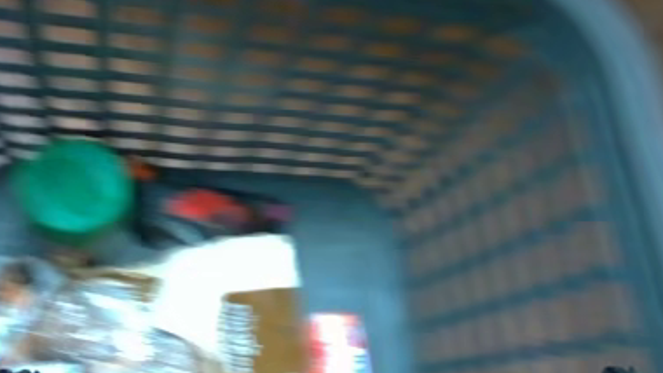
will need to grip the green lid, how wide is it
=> 6.5cm
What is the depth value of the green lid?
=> 35.9cm
